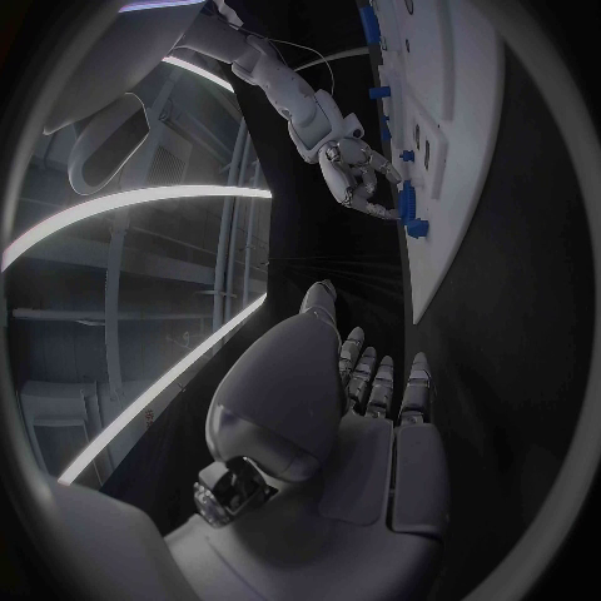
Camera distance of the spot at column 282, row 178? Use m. Approx. 1.379 m
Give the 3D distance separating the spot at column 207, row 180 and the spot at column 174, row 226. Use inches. Approx. 34.5 in
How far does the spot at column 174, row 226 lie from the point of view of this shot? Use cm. Approx. 179.9 cm
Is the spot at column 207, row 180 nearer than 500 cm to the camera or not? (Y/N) Y
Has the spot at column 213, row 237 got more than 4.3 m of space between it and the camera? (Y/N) N
